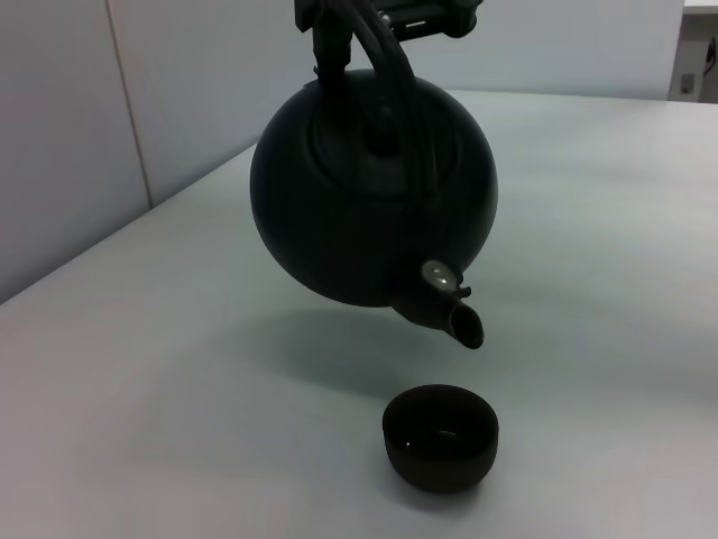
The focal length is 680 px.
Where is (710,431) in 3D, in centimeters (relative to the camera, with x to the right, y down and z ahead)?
(17.0, 7.6, 32.7)

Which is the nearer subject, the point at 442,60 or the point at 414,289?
the point at 414,289

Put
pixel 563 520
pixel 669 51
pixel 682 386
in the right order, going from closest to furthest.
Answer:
pixel 563 520 → pixel 682 386 → pixel 669 51

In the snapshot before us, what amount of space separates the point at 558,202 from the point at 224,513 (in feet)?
1.23

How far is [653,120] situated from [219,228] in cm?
46.3

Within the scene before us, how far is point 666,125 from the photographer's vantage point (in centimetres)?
69.6

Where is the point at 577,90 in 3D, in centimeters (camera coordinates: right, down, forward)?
(26.5, -21.4, 81.0)

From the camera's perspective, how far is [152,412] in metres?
0.37

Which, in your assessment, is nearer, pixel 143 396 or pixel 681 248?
pixel 143 396

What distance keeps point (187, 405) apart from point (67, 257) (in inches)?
8.88

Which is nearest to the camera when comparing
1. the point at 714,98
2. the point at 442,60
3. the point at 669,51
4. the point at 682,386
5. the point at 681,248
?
the point at 682,386

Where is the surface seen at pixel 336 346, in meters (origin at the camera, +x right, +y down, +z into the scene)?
(-0.009, 0.044, 0.407)

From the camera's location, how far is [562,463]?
317mm

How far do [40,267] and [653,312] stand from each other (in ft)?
1.39

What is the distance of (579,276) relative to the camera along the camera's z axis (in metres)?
0.46

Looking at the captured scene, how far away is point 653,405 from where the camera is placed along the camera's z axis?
34.5 cm

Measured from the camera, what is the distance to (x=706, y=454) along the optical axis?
0.32 metres

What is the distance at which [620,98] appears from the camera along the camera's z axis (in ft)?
2.60

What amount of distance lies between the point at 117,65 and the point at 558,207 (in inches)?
14.51

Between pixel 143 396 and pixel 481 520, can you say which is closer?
pixel 481 520

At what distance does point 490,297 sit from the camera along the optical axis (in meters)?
0.44

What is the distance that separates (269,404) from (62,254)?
25.5 centimetres

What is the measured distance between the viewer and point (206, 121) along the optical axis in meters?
0.66
